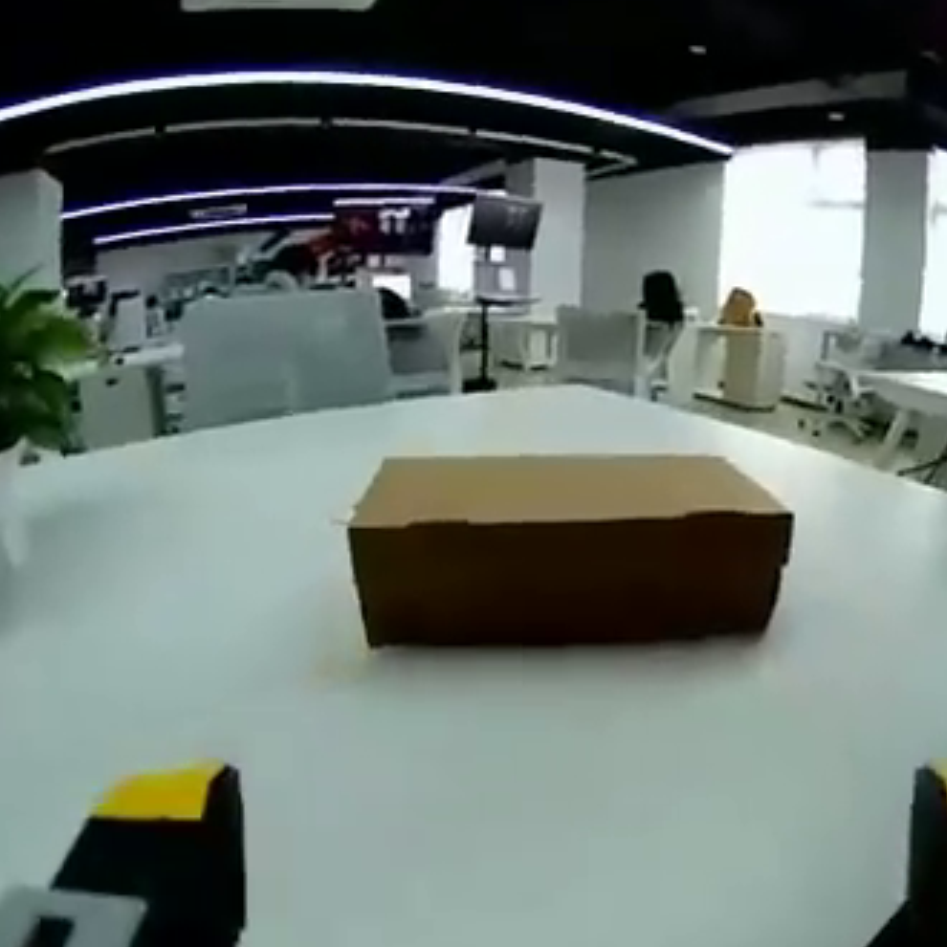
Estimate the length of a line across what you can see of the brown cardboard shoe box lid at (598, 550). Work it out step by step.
Physical size ≈ 30.2 cm
Endpoints: (351, 550), (787, 550)
Size in pixels = 787 − 351 = 436 px
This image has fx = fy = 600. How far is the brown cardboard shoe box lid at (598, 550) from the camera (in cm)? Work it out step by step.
Depth = focal length × physical size / size in pixels = 600 × 30.2 / 436 = 41.6 cm
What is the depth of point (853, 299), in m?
4.830
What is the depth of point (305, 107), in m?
4.021
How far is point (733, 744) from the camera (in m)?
0.324
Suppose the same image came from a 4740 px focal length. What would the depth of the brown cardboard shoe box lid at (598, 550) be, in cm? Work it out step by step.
Depth = focal length × physical size / size in pixels = 4740 × 30.2 / 436 = 328.3 cm
